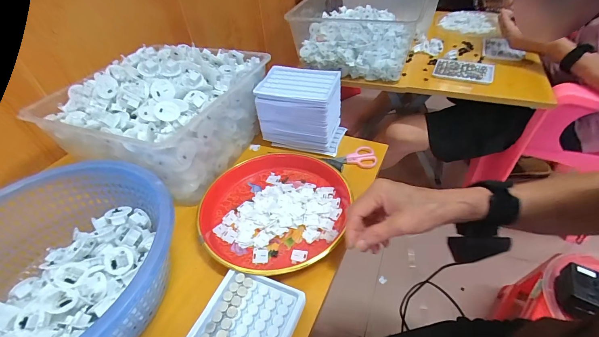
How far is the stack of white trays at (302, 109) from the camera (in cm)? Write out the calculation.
Edges: (298, 68), (298, 149)
Physical size ≈ 15.2 cm
Size in pixels = 149 - 68 = 81 px
Focal length ≈ 290 px
Distance = focal length * physical size / size in pixels = 290 * 15.2 / 81 = 54.4 cm
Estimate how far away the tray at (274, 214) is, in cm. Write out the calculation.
Edges: (197, 216), (346, 216)
Physical size ≈ 22.2 cm
Size in pixels = 346 - 197 = 149 px
Distance = focal length * physical size / size in pixels = 290 * 22.2 / 149 = 43.2 cm
